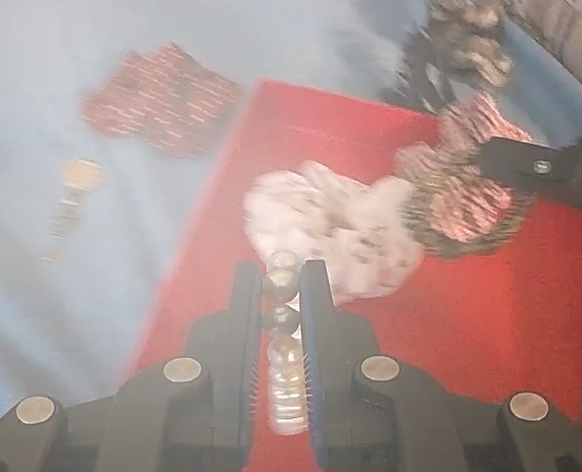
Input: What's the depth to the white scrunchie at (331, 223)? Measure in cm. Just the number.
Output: 22.4
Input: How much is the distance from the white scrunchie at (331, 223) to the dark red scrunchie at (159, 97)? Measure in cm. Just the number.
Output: 13.2
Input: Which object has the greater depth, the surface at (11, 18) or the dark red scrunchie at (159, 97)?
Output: surface at (11, 18)
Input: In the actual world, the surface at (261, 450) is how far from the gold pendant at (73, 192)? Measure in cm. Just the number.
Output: 17.3
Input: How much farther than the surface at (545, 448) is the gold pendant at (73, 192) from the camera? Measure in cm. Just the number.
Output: 19.1
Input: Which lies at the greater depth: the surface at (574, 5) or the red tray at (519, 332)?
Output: surface at (574, 5)
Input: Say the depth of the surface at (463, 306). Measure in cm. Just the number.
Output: 24.4
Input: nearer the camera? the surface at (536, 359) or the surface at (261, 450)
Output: surface at (261, 450)
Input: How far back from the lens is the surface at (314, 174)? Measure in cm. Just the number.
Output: 25.0
